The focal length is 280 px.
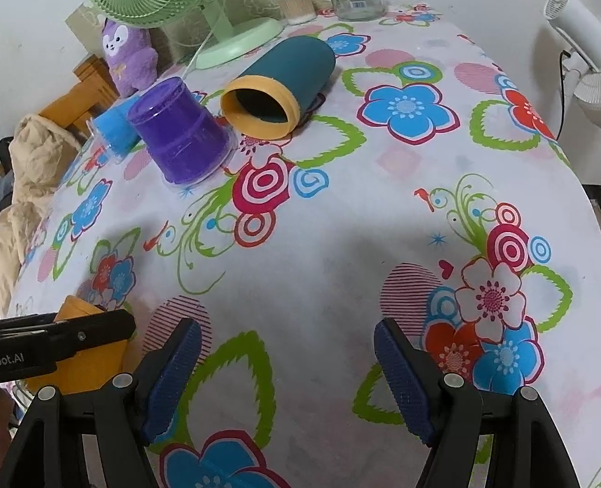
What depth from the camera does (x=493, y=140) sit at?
6.30 inches

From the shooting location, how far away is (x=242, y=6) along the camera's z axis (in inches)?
16.29

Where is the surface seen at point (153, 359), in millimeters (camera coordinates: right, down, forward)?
(-49, 38, 80)

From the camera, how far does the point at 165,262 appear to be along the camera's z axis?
0.637ft

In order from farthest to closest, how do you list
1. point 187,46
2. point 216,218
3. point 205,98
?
point 187,46
point 205,98
point 216,218

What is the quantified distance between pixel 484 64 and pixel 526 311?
255 mm

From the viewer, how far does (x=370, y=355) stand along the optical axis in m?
0.124

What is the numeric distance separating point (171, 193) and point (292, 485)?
0.783ft

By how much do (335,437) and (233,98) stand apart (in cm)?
24.9

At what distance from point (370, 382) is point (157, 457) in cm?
13.7

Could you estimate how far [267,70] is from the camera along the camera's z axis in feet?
0.607

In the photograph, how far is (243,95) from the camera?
22.4 cm

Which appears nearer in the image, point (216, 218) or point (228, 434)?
point (228, 434)

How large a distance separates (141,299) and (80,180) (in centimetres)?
33.1

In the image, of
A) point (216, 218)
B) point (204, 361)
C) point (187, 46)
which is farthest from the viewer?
point (187, 46)

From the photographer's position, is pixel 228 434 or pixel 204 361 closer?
pixel 228 434

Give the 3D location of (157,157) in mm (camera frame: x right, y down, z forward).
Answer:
(-115, -71, 201)

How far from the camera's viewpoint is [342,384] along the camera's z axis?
0.397 ft

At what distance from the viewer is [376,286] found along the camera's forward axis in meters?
0.140

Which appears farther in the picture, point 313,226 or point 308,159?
point 308,159

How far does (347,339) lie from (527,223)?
0.125 meters

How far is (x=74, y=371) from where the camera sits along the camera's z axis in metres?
0.116

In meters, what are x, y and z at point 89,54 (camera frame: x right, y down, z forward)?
(-0.529, -0.492, 0.451)
